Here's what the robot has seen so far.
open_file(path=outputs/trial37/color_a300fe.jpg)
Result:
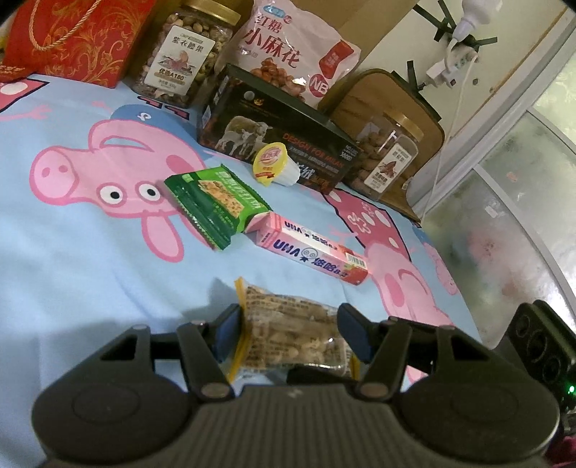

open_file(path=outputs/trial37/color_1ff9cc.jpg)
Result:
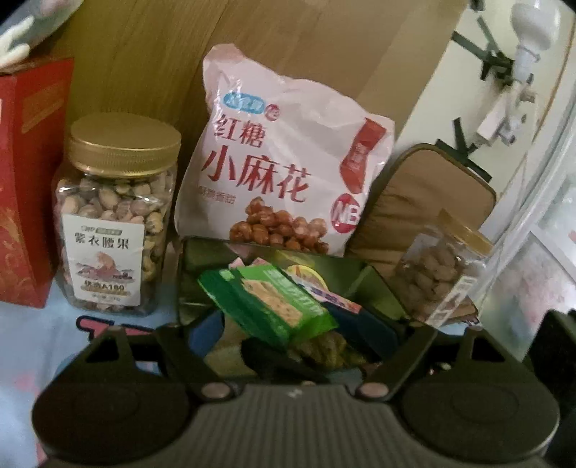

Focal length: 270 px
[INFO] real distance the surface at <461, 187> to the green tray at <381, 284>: 27.5 cm
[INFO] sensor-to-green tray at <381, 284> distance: 26.9 cm
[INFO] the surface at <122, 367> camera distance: 6.0 cm
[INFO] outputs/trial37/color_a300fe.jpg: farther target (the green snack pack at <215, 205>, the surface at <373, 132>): the surface at <373, 132>
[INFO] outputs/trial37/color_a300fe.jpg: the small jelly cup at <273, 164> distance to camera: 27.2 cm
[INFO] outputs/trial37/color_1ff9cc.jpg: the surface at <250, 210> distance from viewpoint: 22.7 cm
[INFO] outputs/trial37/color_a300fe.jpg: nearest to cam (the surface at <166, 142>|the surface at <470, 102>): the surface at <166, 142>
